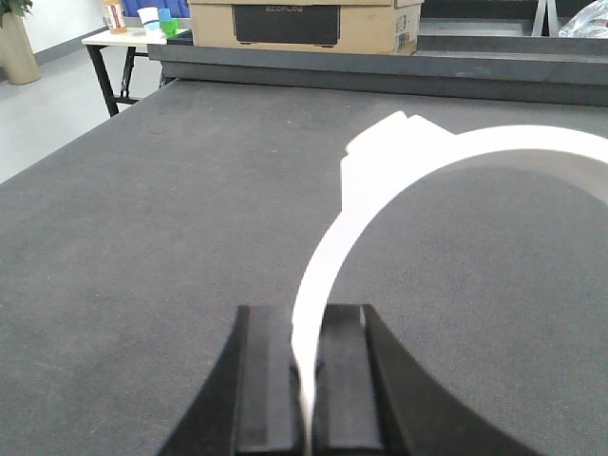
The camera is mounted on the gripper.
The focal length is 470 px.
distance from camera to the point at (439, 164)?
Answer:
108 millimetres
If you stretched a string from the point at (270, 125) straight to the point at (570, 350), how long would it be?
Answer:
630 millimetres
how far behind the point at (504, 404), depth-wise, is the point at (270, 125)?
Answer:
508 millimetres
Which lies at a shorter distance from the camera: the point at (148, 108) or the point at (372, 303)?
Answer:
the point at (372, 303)
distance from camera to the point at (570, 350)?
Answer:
424 millimetres
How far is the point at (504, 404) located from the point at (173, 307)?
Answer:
334 millimetres
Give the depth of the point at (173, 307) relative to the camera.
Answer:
512 millimetres
